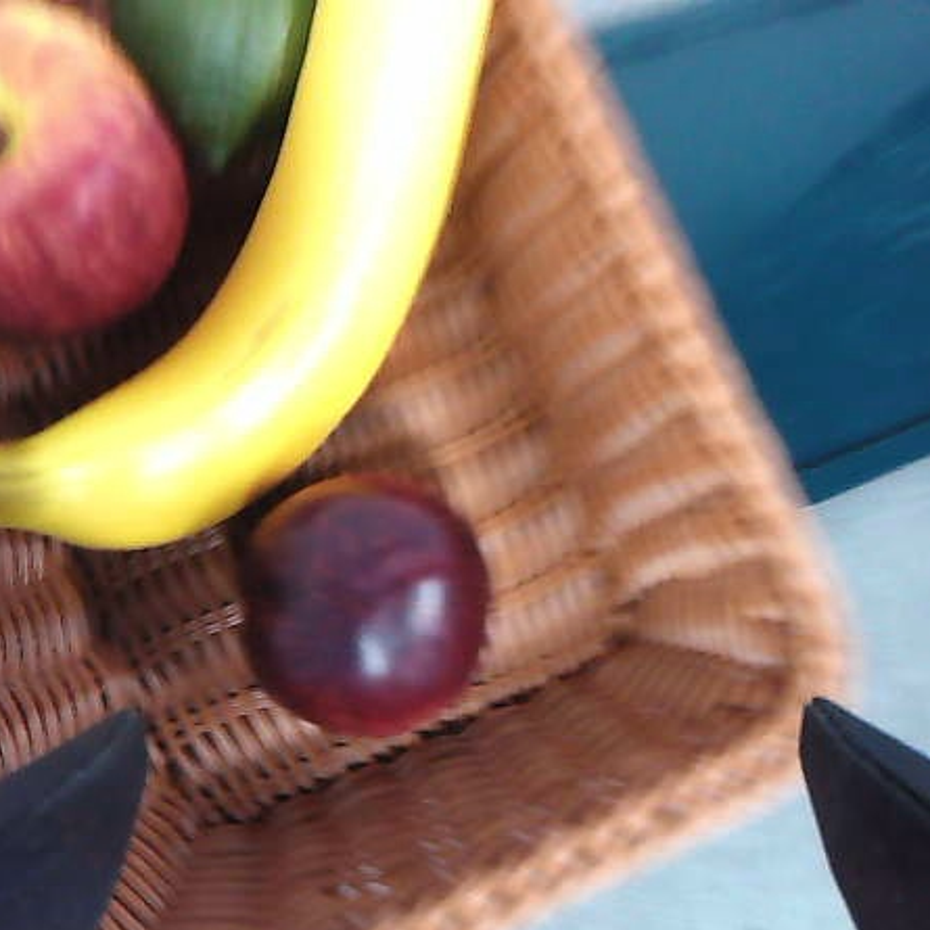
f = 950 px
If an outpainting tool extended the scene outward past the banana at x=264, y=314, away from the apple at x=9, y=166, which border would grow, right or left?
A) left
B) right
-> B) right
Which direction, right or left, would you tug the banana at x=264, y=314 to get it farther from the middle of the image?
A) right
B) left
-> B) left
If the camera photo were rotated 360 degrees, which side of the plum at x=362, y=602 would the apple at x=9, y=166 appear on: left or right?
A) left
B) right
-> A) left
